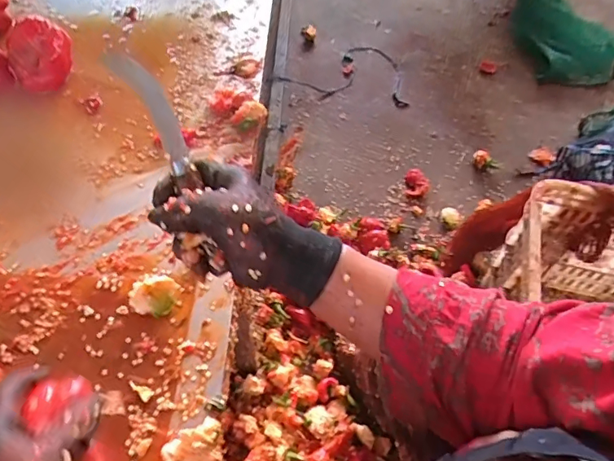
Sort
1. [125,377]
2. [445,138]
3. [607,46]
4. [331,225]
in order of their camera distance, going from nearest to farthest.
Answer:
1. [125,377]
2. [331,225]
3. [445,138]
4. [607,46]

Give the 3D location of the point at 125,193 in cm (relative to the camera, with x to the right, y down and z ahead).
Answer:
(-21.6, -4.4, 57.2)

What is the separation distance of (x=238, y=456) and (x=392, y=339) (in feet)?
1.634

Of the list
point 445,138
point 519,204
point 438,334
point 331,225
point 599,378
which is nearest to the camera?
point 599,378

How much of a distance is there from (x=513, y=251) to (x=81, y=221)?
25.30 inches

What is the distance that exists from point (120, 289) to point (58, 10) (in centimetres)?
52.9

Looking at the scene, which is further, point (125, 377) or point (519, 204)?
point (519, 204)

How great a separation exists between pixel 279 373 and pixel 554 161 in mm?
807

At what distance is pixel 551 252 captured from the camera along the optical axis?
847 mm

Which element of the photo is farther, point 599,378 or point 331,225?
point 331,225

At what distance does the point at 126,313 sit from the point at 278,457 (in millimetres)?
354

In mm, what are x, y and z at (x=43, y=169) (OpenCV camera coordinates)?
(-320, -74, 582)

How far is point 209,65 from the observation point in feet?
2.294

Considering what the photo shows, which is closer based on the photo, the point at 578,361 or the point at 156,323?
the point at 578,361

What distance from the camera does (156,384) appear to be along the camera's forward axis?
444mm

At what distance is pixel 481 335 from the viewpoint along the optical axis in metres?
0.336

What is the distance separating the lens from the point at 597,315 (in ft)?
0.996

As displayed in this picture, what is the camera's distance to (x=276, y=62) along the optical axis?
3.976 feet

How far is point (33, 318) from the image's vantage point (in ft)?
1.566

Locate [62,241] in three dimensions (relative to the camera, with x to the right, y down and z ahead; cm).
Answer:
(-27.0, 1.2, 52.9)

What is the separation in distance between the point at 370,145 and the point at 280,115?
22.8 cm

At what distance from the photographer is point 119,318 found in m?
0.479

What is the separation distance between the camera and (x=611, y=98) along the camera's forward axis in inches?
48.20
